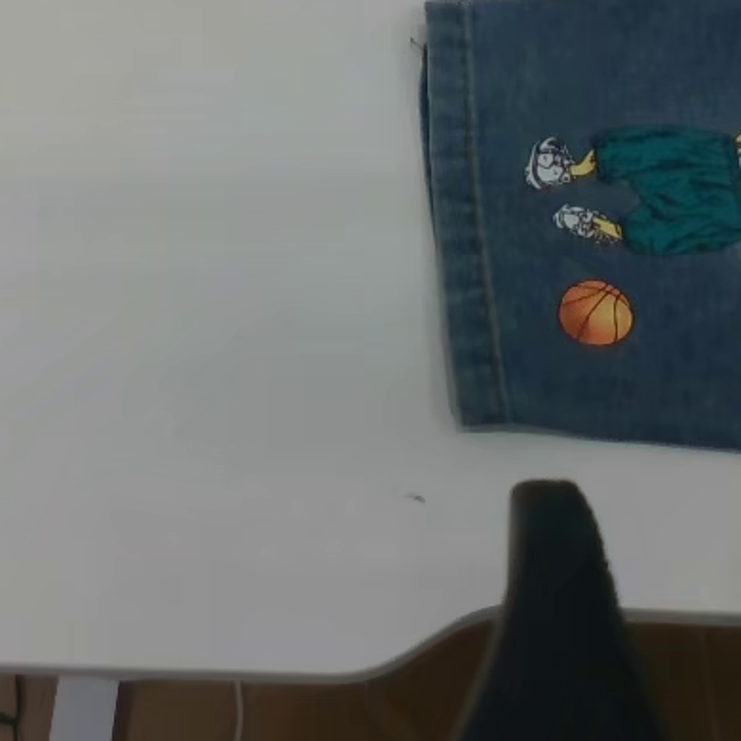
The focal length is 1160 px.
Prompt: Scanning the photo from its left edge to its right, does the centre come before or after the orange basketball?
(A) before
(B) after
Response: (A) before

Prompt: Seen from the camera, does reaching the orange basketball from its right put the hand between the hem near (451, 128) and the orange basketball?
(A) yes
(B) no
Response: (B) no

